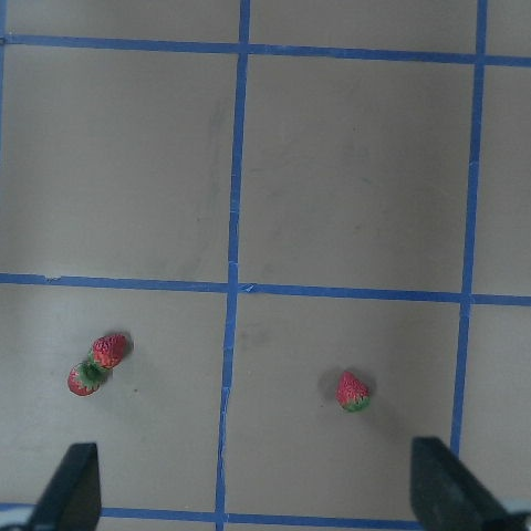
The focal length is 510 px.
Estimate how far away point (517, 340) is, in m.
0.514
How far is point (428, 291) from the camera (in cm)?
51.4
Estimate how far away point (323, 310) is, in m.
0.514
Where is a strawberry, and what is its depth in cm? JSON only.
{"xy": [352, 392], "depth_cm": 49.5}
